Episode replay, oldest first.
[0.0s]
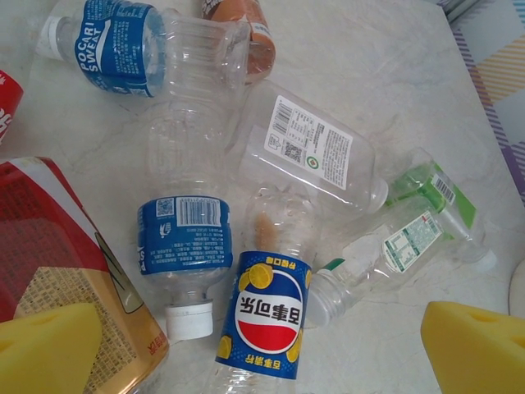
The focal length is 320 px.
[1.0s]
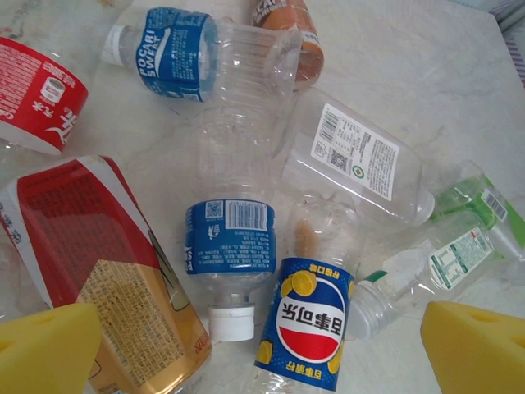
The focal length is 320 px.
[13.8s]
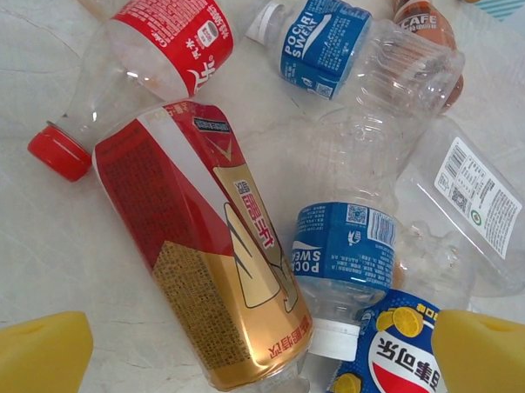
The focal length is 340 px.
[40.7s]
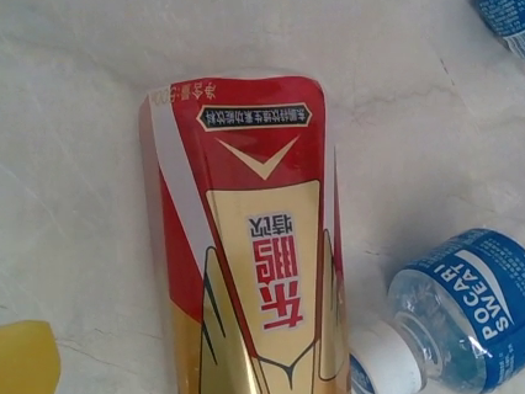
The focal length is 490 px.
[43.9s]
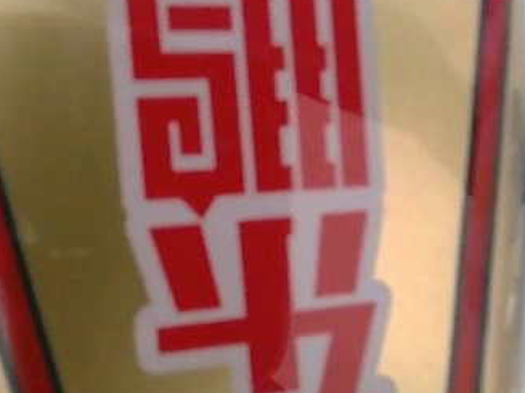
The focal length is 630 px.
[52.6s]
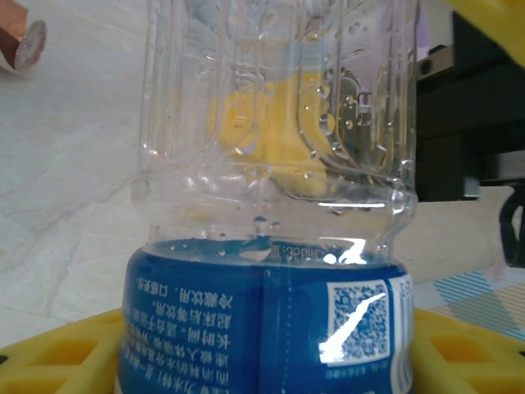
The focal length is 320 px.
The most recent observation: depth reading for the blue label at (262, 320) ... 4.8 cm.
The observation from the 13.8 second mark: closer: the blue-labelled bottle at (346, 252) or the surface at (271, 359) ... The surface at (271, 359).
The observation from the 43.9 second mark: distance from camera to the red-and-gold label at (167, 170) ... 4.6 cm.
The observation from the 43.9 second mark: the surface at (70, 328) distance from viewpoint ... 4.4 cm.
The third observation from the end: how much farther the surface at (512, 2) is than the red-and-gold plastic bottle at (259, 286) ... 8.2 cm.
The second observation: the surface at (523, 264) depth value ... 32.4 cm.
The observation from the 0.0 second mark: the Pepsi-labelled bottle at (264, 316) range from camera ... 20.9 cm.
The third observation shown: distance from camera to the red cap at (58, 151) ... 17.2 cm.
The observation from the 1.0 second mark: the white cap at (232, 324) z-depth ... 20.2 cm.
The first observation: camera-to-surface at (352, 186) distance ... 28.9 cm.
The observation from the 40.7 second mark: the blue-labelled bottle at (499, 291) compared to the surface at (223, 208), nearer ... The surface at (223, 208).
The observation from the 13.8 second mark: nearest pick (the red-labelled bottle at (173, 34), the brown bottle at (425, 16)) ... The red-labelled bottle.
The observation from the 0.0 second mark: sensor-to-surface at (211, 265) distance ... 20.2 cm.
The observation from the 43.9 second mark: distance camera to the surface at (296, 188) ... 4.9 cm.
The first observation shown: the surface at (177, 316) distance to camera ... 20.0 cm.
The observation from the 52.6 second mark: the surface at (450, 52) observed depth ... 12.7 cm.
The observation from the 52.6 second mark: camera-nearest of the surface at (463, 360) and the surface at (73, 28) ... The surface at (463, 360).
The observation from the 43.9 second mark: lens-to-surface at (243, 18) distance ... 4.7 cm.
